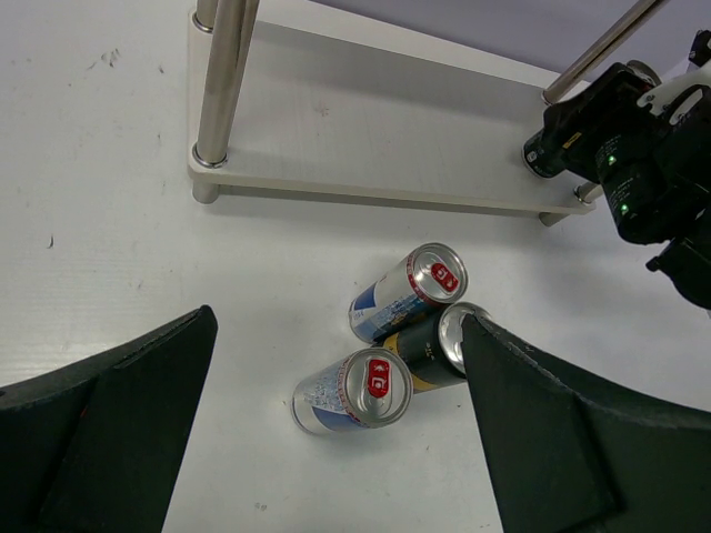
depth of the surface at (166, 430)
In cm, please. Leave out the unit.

11.3

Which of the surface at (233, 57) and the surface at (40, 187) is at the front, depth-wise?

surface at (233, 57)

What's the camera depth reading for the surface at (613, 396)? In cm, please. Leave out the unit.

7.7

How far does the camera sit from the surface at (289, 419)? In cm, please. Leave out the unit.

38.6

